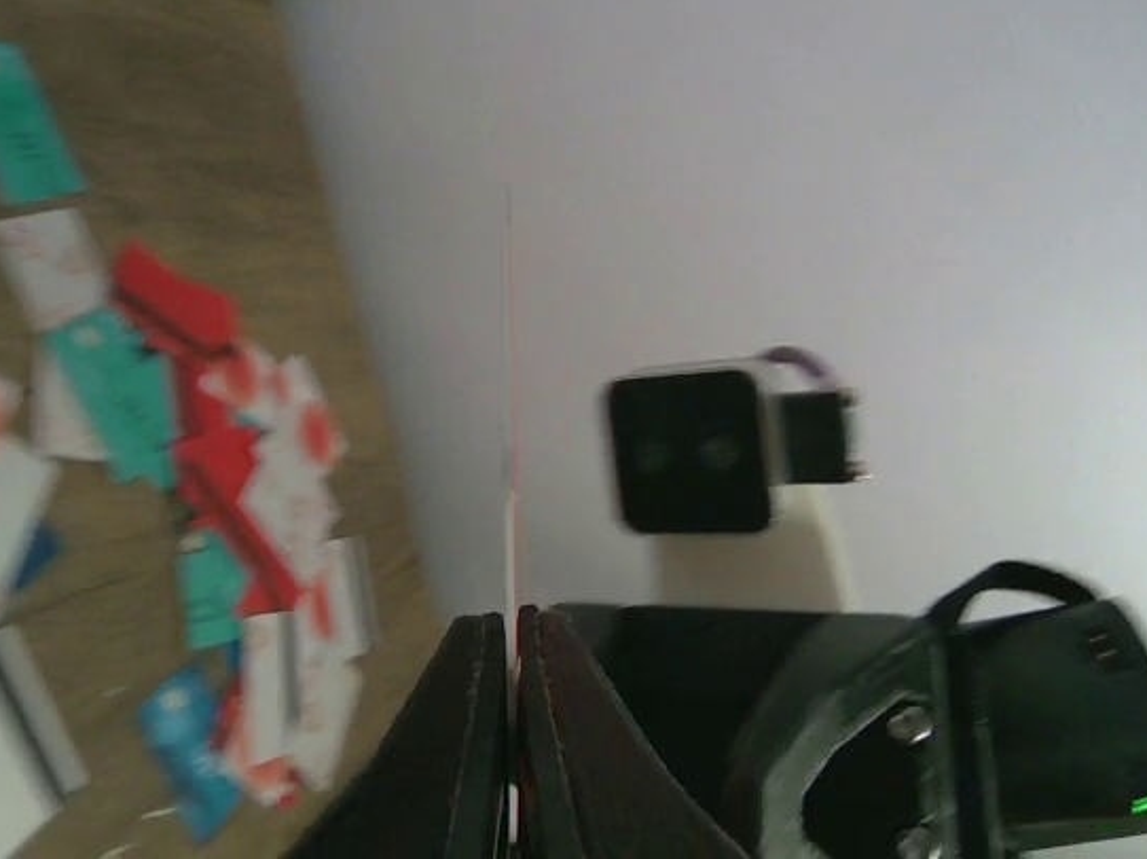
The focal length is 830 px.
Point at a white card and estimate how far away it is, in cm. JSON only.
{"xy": [47, 254], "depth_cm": 44.6}
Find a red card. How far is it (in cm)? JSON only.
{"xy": [185, 318], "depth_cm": 53.5}
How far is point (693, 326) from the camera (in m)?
0.714
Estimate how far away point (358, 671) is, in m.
0.614
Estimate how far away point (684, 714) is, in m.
0.179
